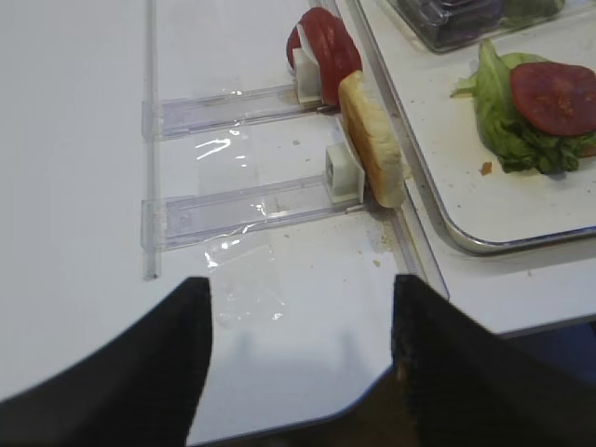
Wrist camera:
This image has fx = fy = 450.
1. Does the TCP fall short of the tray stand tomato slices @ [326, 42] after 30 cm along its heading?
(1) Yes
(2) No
(2)
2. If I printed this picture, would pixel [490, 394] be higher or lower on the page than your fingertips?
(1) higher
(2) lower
(2)
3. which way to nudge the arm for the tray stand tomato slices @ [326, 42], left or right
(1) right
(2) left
(1)
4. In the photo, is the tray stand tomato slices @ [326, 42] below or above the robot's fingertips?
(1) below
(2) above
(2)
